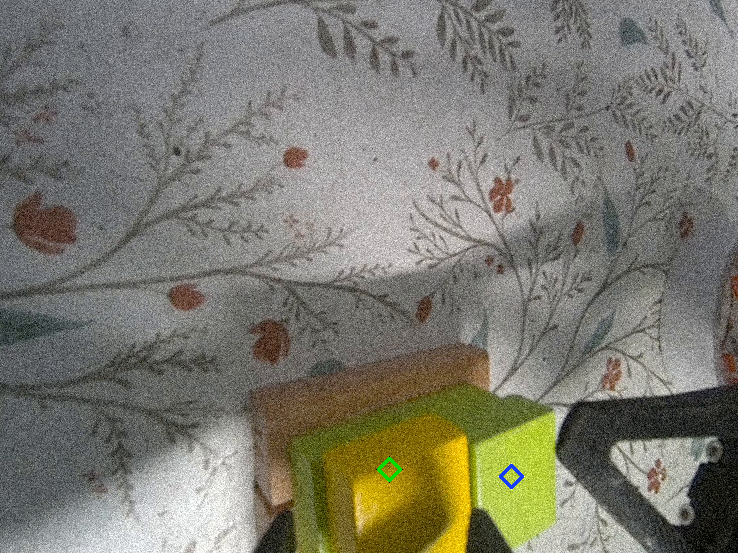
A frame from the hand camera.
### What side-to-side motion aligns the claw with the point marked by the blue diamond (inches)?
1.3 in right

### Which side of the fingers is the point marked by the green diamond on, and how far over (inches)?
0.1 in right

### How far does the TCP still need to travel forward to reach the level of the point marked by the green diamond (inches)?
roughly 0.2 in

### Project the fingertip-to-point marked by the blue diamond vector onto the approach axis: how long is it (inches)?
roughly 0.7 in

